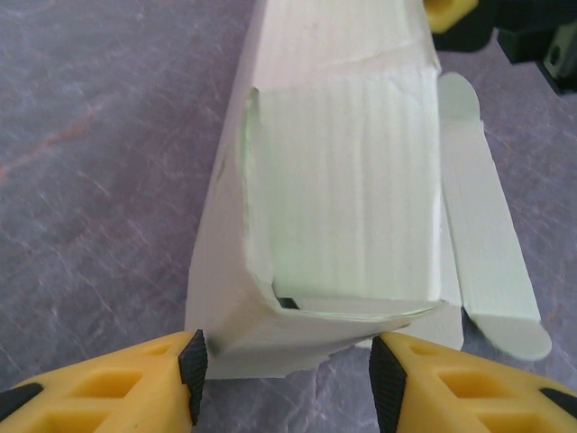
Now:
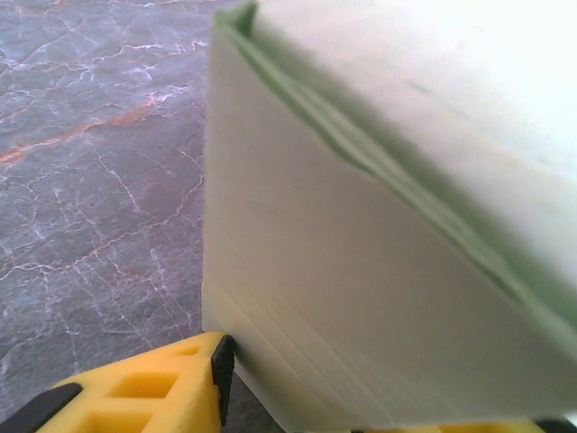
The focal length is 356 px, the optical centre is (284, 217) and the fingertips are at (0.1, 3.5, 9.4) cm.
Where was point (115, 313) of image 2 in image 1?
[117, 265]
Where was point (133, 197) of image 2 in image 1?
[102, 186]
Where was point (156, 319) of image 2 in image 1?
[146, 262]
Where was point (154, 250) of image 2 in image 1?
[130, 219]
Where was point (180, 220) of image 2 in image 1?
[142, 195]
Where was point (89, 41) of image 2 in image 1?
[18, 70]
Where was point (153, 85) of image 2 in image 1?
[87, 98]
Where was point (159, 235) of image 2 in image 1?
[130, 209]
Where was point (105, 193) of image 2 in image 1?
[80, 188]
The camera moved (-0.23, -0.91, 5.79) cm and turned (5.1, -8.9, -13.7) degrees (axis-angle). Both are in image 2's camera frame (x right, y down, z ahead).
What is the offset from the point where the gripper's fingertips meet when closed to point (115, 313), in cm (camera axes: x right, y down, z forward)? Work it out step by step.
In image 1: (117, 265)
Lens distortion: small
Without the rotation = (117, 265) rotated by (-5.1, 8.9, 13.7) degrees = (169, 261)
Disparity in x = 169 − 115 = 54 px
Pixels from centre = 169 − 284 = -115 px
Depth = (focal length × move right − pixels from centre × move ahead) ÷ disparity = (356 × (-0.23) − (-115) × 5.79) ÷ 54 = (-81.88 − (-665.85)) ÷ 54 = 583.97 ÷ 54 = 10.8 cm
Right of the camera = (x − centre x) × depth ÷ focal length = (115 − 284) × 10.8 ÷ 356 = -5.1 cm
Down from the camera = (y − centre y) × depth ÷ focal length = (313 − 217) × 10.8 ÷ 356 = 2.9 cm
Offset = (right, down, depth) − fingertips = (-5.1, 2.9, 10.8) − (0.1, 3.5, 9.4) = (-5.2, -0.6, 1.4) cm
Would closing now pinch that exact spot? no
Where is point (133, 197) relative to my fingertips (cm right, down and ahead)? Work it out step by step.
In image 1: (102, 186)
Lens distortion: small
Without the rotation = (102, 186) rotated by (-5.1, 8.9, 13.7) degrees = (176, 185)
Disparity in x = 176 − 133 = 43 px
Pixels from centre = 176 − 284 = -108 px
Depth = (focal length × move right − pixels from centre × move ahead) ÷ disparity = (356 × (-0.23) − (-108) × 5.79) ÷ 43 = (-81.88 − (-625.32)) ÷ 43 = 543.44 ÷ 43 = 12.6 cm
Right of the camera = (x − centre x) × depth ÷ focal length = (133 − 284) × 12.6 ÷ 356 = -5.3 cm
Down from the camera = (y − centre y) × depth ÷ focal length = (197 − 217) × 12.6 ÷ 356 = -0.7 cm
Offset = (right, down, depth) − fingertips = (-5.3, -0.7, 12.6) − (0.1, 3.5, 9.4) = (-5.4, -4.2, 3.2) cm
Would closing now pinch that exact spot? no
